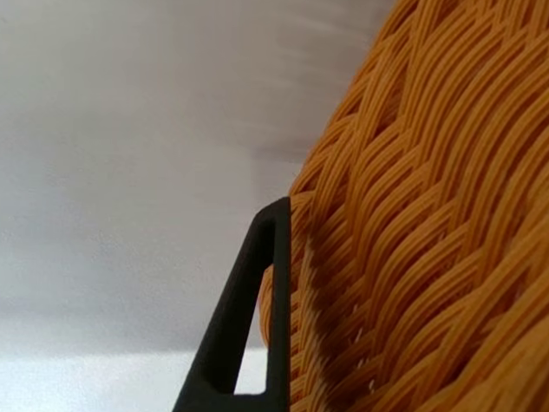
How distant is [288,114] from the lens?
0.16m

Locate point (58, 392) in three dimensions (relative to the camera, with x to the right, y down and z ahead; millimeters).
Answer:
(-81, 71, 212)

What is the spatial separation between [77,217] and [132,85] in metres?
0.04

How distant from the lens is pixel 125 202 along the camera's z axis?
16.6cm

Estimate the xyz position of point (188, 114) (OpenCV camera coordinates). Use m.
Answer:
(-0.023, -0.024, 0.154)

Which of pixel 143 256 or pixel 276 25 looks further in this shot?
pixel 143 256

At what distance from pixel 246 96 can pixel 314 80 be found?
0.064ft

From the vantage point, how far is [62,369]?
205 mm

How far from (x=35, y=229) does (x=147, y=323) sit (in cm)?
5.8

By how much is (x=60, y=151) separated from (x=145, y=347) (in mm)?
91

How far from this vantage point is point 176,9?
0.444 feet

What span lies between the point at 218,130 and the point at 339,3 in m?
0.05

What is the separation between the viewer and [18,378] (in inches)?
7.88

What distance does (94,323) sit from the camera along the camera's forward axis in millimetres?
194

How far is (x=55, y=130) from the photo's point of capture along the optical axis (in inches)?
5.73

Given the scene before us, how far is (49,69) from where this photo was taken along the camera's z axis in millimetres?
136

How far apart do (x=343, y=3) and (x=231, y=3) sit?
0.03 metres

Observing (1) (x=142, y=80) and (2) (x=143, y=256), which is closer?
(1) (x=142, y=80)

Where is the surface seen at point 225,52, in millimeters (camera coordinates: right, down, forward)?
(-12, -39, 146)

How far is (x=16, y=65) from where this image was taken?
13.2cm

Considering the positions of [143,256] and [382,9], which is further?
[143,256]
